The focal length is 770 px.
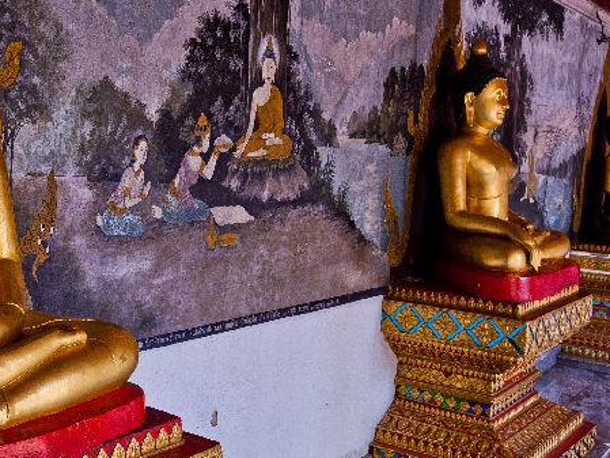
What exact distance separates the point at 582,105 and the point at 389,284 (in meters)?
3.57

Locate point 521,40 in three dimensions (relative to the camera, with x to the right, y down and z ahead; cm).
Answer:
(141, -125, 540)

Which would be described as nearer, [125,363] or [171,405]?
[125,363]

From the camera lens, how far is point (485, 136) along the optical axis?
4286 millimetres

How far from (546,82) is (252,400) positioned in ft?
12.9

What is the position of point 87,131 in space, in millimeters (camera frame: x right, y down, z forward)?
(-671, -303, 2324)

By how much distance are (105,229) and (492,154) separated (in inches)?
96.0

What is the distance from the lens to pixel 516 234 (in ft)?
12.9

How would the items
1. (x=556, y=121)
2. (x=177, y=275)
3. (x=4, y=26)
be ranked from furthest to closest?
(x=556, y=121)
(x=177, y=275)
(x=4, y=26)

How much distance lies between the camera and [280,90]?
3162 millimetres

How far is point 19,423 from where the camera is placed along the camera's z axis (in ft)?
4.90

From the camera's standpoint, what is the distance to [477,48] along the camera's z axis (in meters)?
4.30

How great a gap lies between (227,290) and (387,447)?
160cm

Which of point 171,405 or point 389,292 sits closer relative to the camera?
point 171,405

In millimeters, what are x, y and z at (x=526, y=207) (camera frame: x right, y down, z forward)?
(1632, -162, 6117)

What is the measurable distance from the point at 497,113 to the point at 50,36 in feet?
8.75

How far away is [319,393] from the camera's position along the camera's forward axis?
3.61 m

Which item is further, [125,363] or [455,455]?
[455,455]

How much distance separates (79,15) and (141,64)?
0.95 feet

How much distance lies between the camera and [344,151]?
3.65 m

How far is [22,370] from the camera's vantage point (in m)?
1.51

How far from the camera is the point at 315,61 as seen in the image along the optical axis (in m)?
3.37

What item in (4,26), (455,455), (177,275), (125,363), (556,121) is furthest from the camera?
(556,121)
